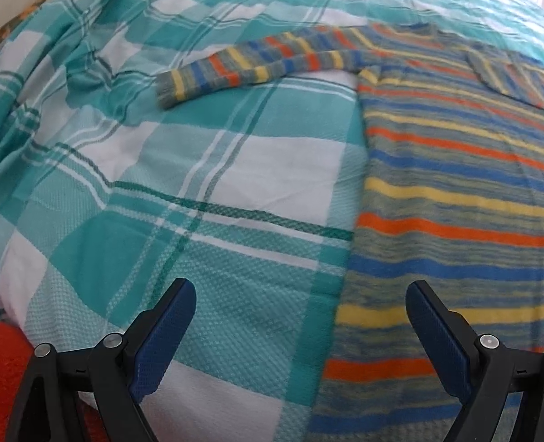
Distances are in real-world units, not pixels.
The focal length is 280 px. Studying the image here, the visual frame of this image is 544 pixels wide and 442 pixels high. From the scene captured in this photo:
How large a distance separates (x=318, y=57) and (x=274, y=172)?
0.17 metres

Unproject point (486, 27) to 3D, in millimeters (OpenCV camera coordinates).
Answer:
(409, -376, 325)

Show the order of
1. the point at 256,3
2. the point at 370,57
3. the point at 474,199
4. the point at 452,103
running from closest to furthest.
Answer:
the point at 474,199 < the point at 452,103 < the point at 370,57 < the point at 256,3

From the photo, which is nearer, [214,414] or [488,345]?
[488,345]

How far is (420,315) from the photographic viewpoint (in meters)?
0.09

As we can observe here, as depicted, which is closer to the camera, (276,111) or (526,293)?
(526,293)

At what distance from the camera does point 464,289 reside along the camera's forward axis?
12.0 centimetres

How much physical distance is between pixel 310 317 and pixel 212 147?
14.5 cm

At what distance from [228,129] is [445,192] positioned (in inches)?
6.71

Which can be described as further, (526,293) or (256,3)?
(256,3)

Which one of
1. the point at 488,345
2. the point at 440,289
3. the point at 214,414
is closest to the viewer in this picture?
the point at 488,345

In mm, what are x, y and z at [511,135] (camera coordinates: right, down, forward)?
(216, -76, 177)

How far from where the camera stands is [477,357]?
5.7cm

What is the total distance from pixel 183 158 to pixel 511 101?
1.152 ft

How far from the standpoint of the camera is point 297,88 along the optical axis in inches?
9.45

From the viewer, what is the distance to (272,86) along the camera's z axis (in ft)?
0.81

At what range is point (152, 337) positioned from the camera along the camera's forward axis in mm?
77

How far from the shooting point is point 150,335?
3.03 inches

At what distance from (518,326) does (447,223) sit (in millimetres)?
77

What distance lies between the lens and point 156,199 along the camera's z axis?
0.19 meters

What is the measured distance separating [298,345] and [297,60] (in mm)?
267

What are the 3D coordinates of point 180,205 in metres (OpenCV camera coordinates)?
(-0.060, -0.010, 0.179)

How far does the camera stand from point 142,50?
0.34 meters
